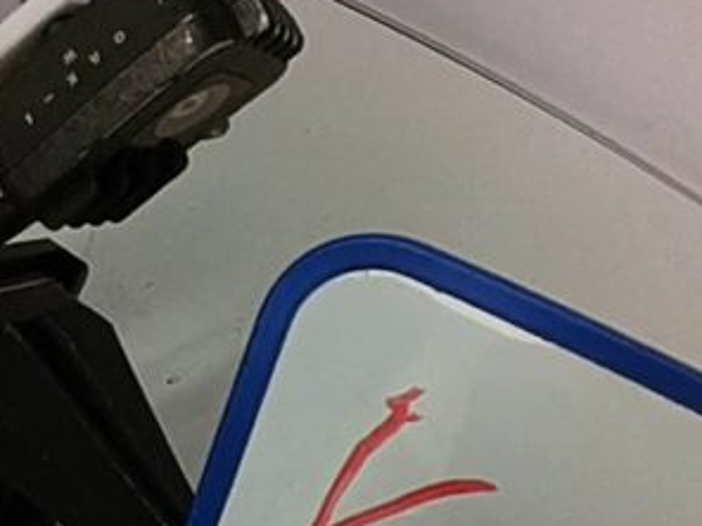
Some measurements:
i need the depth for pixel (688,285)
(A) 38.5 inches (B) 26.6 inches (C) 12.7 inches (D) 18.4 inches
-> D
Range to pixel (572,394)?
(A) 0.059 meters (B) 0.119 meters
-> B
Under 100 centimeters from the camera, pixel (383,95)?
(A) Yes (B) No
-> A
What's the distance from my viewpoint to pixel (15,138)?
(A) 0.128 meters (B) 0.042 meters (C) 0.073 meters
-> A
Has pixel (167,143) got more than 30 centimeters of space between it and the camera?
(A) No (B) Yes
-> A
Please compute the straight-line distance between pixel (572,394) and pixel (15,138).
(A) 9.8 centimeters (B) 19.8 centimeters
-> A
